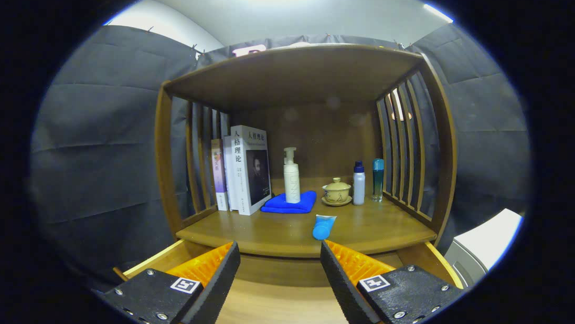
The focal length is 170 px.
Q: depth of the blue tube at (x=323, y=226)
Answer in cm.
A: Around 27.6 cm
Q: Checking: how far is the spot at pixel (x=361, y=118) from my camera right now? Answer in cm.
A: Around 53.9 cm
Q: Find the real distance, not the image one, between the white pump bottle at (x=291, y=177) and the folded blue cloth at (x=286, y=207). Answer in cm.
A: Around 10.0 cm
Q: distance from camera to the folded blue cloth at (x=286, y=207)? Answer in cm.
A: Around 43.3 cm
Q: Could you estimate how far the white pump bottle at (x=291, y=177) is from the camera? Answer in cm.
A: Around 48.0 cm
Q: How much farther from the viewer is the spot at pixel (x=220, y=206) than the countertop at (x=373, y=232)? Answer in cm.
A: Around 19.2 cm
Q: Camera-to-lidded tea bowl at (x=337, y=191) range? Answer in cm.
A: Around 43.7 cm
